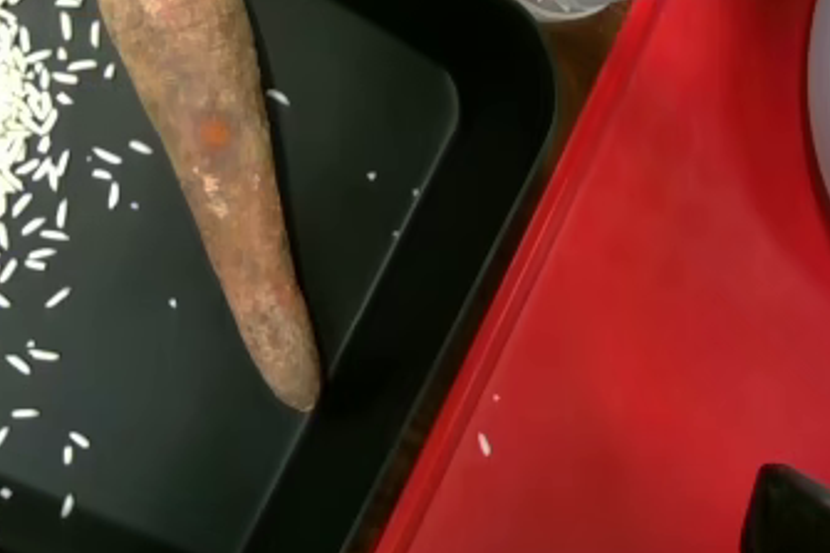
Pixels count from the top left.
Question: From the tips of the fingers, how far is it to the red tray at (702,348) in meters?
Answer: 0.184m

Question: In the left-right direction, how far is the black tub at (219,482) from the fingers in meters?
Answer: 0.037m to the left

